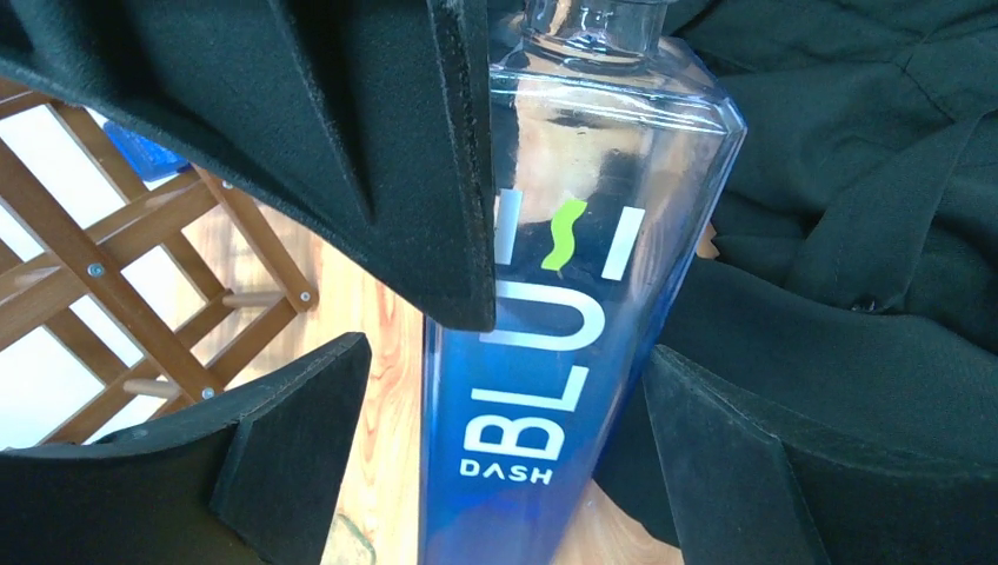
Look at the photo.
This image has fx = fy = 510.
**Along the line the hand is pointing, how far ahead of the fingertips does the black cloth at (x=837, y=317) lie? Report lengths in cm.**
That'd be 2.3cm.

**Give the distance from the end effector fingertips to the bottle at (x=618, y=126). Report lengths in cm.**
The fingertips are 7.7cm from the bottle at (x=618, y=126).

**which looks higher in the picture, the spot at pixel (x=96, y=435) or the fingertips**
The fingertips are higher in the picture.

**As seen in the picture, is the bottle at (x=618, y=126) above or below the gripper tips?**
In the picture, the bottle at (x=618, y=126) is above the gripper tips.

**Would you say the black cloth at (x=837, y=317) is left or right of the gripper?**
Right, as far as I can tell.

